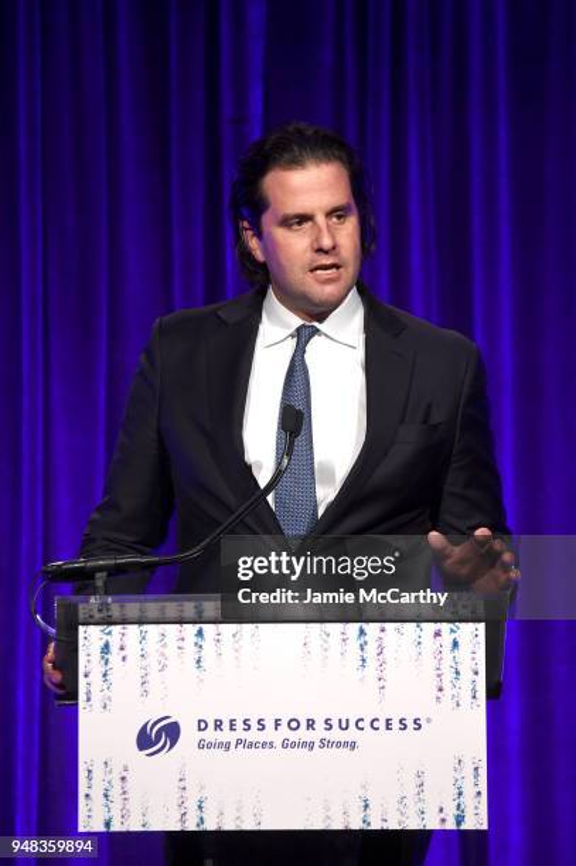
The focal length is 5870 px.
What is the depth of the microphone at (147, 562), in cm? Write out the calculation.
Edges: (48, 582), (303, 413)
True size across the view ~ 45.0 cm
Size in pixels = sqrt((303 - 48)**2 + (582 - 413)**2) = 306 px
Distance = focal length * true size / size in pixels = 5870 * 45.0 / 306 = 863.2 cm
